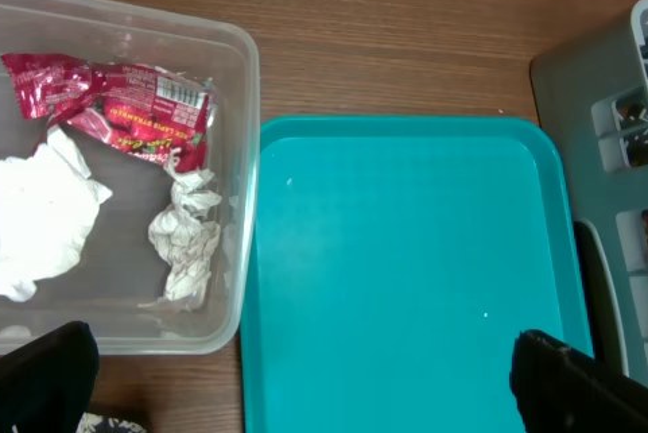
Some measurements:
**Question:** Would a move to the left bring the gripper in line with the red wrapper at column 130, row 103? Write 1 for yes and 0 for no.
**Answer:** 1

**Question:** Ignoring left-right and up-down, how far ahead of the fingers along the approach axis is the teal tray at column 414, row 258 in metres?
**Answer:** About 0.236 metres

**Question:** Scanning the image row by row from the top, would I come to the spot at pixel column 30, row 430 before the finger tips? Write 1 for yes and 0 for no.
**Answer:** 0

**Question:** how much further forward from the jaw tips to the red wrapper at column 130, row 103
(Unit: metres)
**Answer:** About 0.237 metres

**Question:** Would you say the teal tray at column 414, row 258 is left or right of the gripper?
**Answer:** Right

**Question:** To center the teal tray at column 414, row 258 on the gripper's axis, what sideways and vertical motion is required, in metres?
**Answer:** Right 0.091 metres, then down 0.140 metres

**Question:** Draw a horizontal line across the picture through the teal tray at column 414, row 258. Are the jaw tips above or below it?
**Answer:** Below

